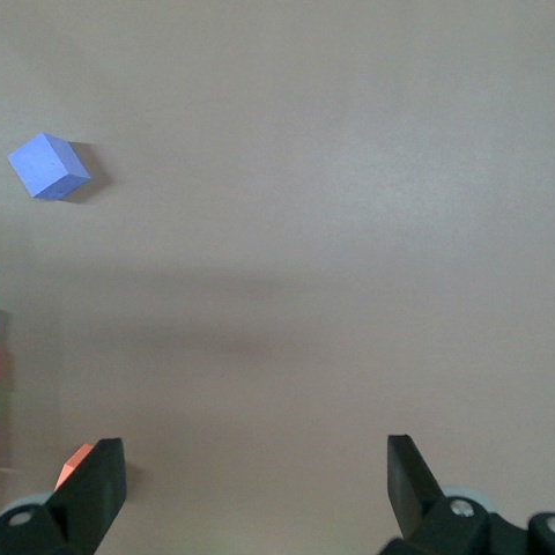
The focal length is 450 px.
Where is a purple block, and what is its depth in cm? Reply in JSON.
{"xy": [46, 162], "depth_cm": 57.1}
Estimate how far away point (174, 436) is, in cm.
67.8
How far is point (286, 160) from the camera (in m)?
0.610
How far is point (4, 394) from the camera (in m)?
0.689
